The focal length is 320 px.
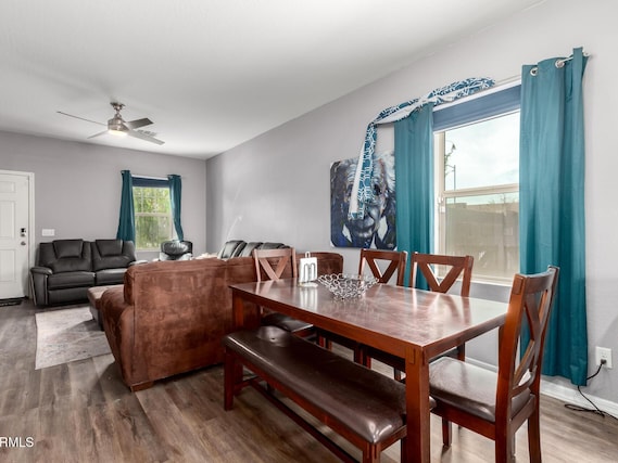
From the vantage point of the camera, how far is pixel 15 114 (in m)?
4.21

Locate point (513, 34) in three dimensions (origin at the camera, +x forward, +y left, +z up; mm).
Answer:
(2383, -1492, 1446)

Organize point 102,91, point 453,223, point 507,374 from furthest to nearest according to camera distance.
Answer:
point 102,91 > point 453,223 > point 507,374

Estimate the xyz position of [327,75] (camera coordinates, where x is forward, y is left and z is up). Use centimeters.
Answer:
(328, -19, 159)

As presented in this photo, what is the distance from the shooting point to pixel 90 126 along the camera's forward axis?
471 centimetres

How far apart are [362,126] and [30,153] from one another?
537 centimetres

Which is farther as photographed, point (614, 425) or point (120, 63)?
point (120, 63)

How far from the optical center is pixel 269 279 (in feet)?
8.48

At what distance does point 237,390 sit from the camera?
2139 millimetres

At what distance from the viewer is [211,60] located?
2961 millimetres

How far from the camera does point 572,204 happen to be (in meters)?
2.06

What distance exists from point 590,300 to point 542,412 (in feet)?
2.48

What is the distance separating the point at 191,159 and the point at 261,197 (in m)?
2.58

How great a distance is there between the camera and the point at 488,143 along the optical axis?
2638 millimetres

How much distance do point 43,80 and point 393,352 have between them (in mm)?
4195

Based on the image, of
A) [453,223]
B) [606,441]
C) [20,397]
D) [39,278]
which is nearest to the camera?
[606,441]

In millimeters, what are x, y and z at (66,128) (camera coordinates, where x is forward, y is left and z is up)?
(4803, 3650, 1555)

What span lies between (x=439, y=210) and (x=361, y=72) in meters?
1.57

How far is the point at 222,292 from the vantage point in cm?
254

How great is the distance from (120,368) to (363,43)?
3.22m

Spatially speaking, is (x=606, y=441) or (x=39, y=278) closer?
(x=606, y=441)

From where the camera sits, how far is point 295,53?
113 inches

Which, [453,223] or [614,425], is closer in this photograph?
[614,425]
